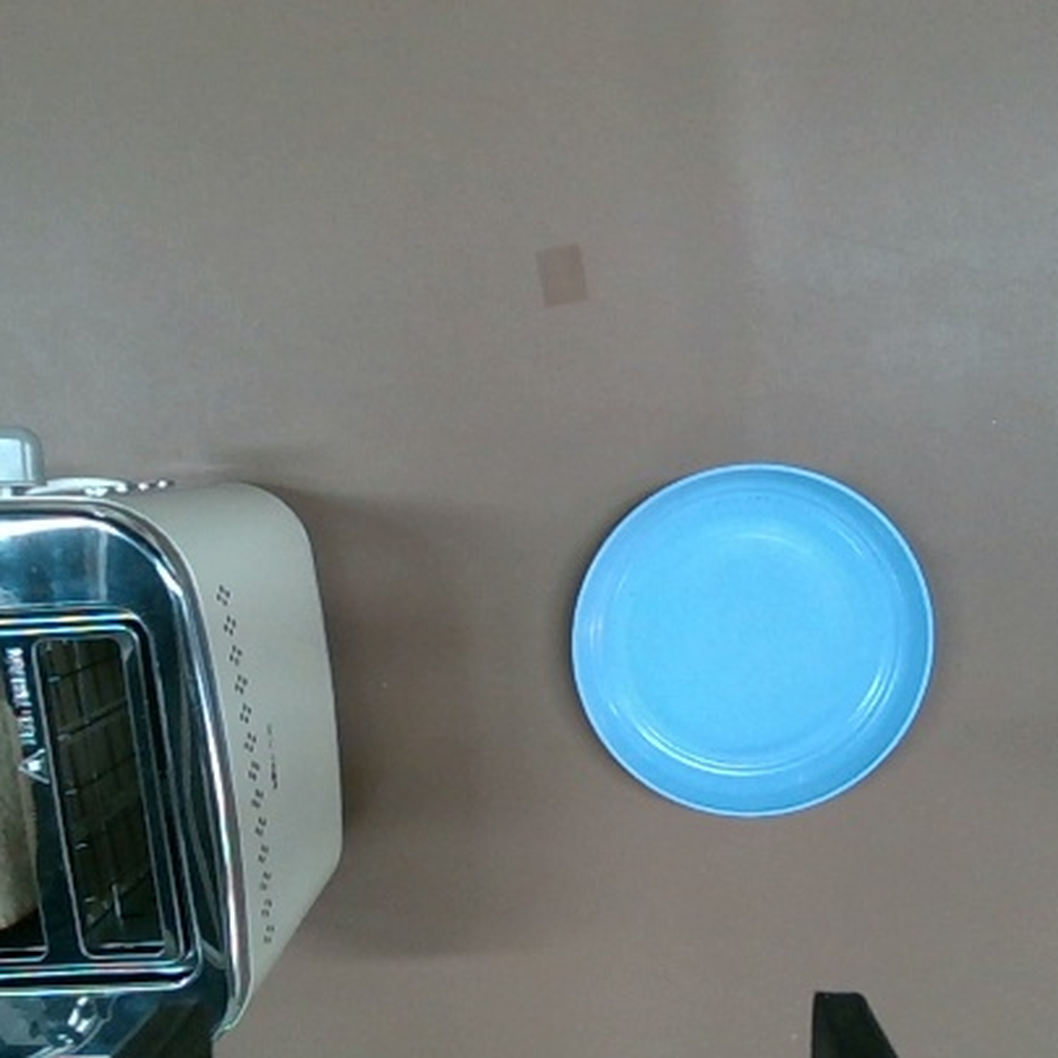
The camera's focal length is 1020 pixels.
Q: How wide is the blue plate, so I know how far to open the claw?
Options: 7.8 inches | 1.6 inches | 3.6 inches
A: 7.8 inches
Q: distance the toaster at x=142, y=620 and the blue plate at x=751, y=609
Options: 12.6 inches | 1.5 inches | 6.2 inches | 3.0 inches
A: 12.6 inches
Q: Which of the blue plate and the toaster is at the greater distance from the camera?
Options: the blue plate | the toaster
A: the blue plate
